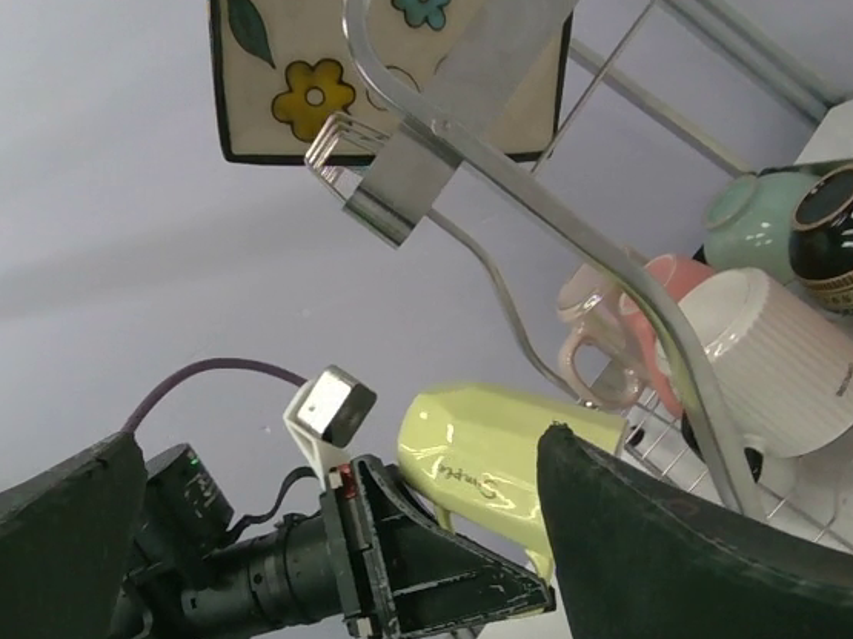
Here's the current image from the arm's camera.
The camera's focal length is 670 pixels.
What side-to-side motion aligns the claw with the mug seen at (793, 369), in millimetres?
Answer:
Right 261 millimeters
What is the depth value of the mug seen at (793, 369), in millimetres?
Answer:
Approx. 381 millimeters
